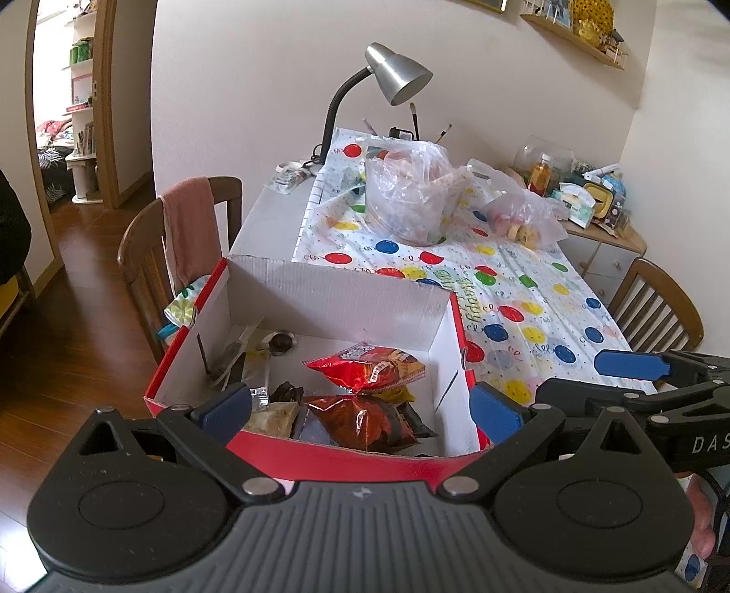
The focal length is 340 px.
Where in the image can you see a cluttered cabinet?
(593, 195)

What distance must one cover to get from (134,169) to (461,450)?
122.92 inches

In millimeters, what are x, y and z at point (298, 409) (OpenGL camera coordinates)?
(-64, -107, -332)

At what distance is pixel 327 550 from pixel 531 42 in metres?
1.360

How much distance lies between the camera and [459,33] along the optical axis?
80.9 cm

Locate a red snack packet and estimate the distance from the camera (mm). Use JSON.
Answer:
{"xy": [369, 367], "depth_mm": 343}

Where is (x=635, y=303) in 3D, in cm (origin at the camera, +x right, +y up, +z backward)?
(108.5, 0.2, -103.5)

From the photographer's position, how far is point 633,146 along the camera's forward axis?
1.003 m

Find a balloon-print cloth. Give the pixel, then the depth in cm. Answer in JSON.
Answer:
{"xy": [524, 292], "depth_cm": 63.0}

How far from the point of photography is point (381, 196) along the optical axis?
0.658m

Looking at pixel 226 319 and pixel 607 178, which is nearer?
pixel 226 319

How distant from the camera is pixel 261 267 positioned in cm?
39.1

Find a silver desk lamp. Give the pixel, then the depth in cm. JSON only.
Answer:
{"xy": [397, 73], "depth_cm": 67.9}

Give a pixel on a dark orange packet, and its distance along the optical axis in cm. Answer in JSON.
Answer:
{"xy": [365, 419], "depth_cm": 28.3}

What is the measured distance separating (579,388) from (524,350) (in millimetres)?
407

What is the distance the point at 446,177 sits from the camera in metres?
0.636

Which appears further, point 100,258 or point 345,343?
point 100,258

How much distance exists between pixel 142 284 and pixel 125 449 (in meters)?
0.658

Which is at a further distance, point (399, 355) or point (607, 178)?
point (607, 178)

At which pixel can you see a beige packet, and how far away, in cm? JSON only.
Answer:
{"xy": [273, 418], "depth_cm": 30.0}

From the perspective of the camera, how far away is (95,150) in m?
1.885

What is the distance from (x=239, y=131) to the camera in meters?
0.962

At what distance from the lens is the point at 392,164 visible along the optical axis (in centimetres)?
64.9
